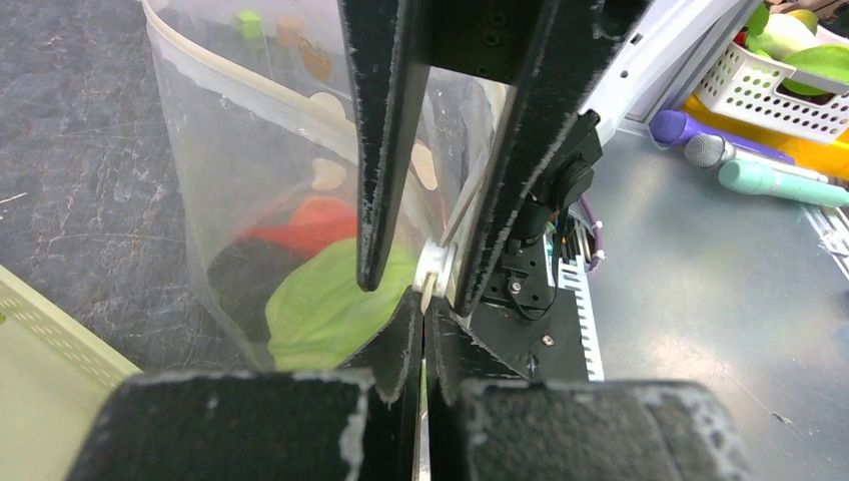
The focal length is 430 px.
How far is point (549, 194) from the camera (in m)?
0.365
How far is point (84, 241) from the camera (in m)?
0.338
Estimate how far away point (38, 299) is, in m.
0.223
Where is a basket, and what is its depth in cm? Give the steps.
Position in the image: (738, 92)
Endpoints: (764, 128), (787, 66)
Apparent size = sqrt((787 - 764)**2 + (128 - 66)**2) = 66 px
Physical size ~ 8.6 cm
Depth = focal length * physical size / apparent size = 430 * 8.6 / 66 = 56.0 cm
